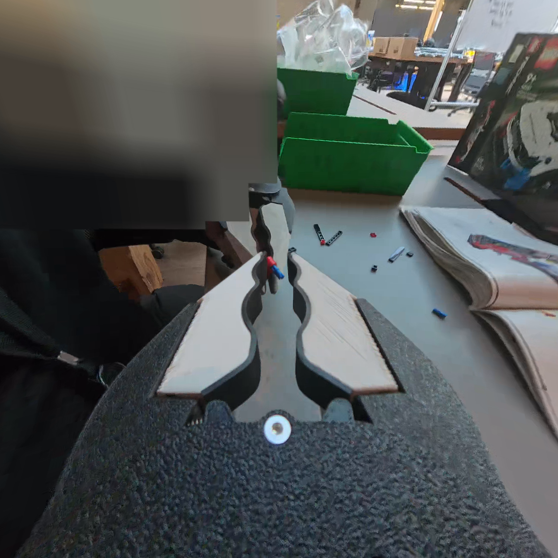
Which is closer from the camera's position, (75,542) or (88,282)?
(75,542)

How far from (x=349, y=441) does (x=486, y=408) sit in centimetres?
27.1

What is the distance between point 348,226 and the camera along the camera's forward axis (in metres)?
0.424

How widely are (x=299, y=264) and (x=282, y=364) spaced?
157mm

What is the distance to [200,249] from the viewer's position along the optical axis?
4.635 feet

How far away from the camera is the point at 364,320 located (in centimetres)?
8.6

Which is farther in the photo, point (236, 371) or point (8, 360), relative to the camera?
point (8, 360)

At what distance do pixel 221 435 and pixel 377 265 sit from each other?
35.0 cm

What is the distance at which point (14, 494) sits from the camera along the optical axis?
0.482 feet

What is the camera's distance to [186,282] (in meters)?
1.221

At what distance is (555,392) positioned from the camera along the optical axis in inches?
8.88

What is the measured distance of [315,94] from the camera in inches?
23.43

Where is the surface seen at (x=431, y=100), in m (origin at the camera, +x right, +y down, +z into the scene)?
(1.550, -1.807, 2.387)

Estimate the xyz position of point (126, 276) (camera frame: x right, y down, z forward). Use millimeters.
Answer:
(-608, -10, 943)

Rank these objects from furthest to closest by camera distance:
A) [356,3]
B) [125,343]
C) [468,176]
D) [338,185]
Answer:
[356,3]
[468,176]
[338,185]
[125,343]

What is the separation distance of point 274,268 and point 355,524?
0.478 feet

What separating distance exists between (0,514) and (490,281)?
459mm

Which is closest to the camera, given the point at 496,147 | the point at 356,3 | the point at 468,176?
the point at 496,147

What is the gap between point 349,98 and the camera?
60.3 cm

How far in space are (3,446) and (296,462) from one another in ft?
0.712

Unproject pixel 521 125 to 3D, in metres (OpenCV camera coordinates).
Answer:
(0.505, -0.320, 0.488)

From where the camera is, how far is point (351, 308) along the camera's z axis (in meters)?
0.092

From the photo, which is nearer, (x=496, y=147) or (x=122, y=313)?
(x=122, y=313)
